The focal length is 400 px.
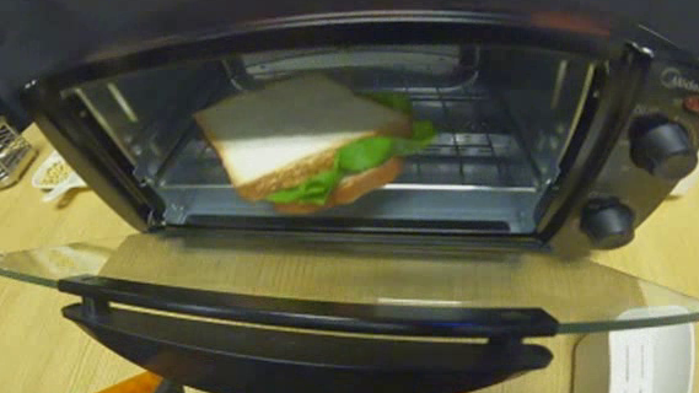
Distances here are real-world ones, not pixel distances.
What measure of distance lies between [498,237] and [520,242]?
0.016 m

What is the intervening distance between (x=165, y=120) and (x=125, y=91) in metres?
0.055

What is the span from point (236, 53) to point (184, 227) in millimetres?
182

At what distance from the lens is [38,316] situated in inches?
11.27

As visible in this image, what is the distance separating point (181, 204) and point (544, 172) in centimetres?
26.3

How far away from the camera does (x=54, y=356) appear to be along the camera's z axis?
0.844 feet

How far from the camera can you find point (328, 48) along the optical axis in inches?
6.41

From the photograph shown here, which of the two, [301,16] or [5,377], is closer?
[301,16]

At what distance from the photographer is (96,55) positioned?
17.1cm

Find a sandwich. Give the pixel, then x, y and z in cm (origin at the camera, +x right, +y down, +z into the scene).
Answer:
(316, 136), at (-1.8, -4.0, 23.0)

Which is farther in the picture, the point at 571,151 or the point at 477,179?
the point at 477,179

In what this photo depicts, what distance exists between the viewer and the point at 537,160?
23.1 centimetres

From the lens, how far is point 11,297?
0.304 meters

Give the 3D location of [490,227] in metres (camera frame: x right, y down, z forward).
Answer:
(0.095, 0.022, 0.258)

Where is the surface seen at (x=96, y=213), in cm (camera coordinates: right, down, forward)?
(-26.1, 1.5, 36.0)

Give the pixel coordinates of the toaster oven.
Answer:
(625, 132)

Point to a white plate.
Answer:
[650, 383]

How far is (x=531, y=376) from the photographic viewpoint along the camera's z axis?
0.219m

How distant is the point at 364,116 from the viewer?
0.237 metres
